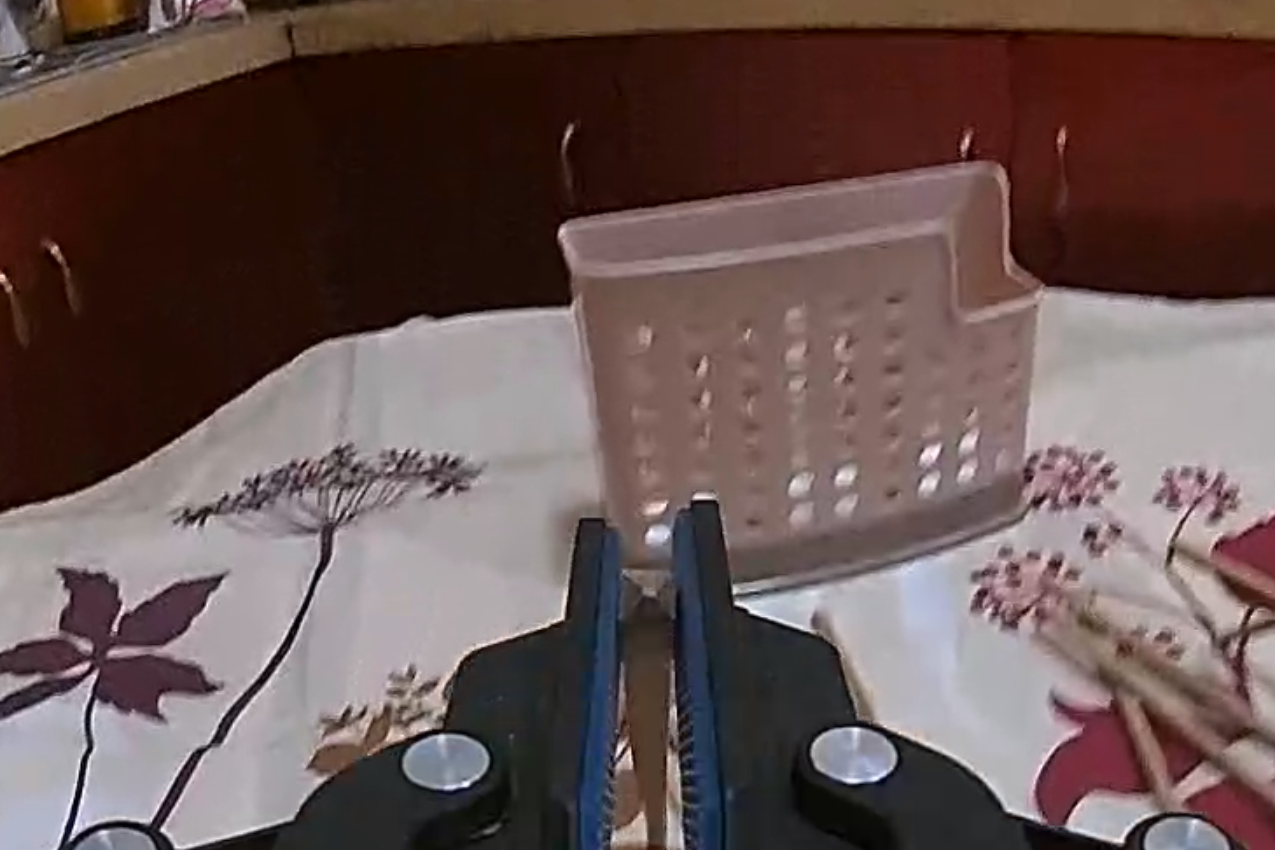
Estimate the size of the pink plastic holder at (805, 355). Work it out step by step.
True size ≈ 16.0 cm
Opposite edges: (789, 190), (844, 571)
Size in pixels = √((844 - 789)² + (571 - 190)²) = 385 px
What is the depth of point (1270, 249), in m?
0.77
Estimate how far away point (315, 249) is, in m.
1.16
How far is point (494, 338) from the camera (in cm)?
73.9
